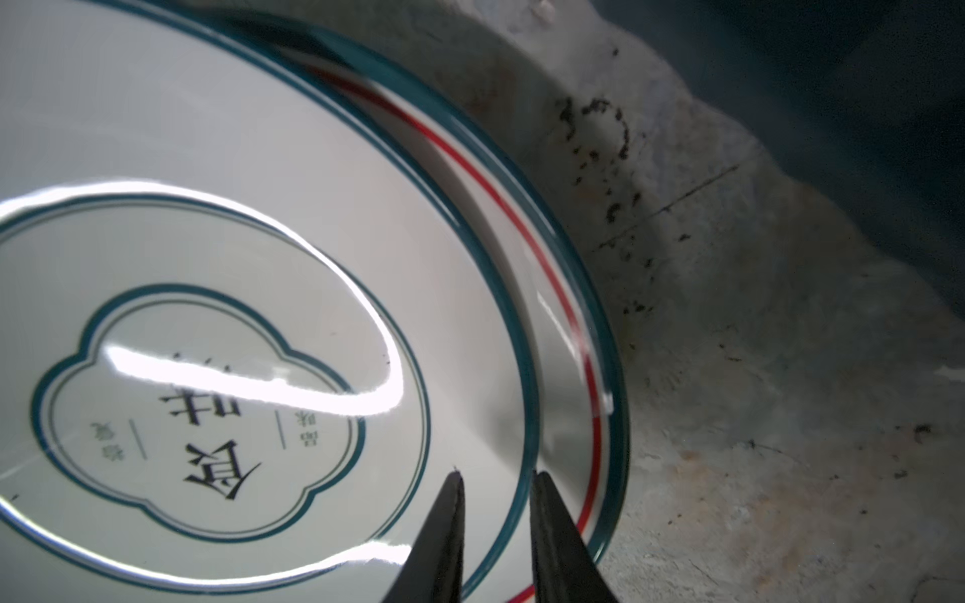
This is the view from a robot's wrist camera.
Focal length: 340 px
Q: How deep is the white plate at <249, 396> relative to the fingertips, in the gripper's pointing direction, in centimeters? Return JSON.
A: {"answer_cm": 2.3}
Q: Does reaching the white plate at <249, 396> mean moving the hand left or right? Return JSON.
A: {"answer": "left"}
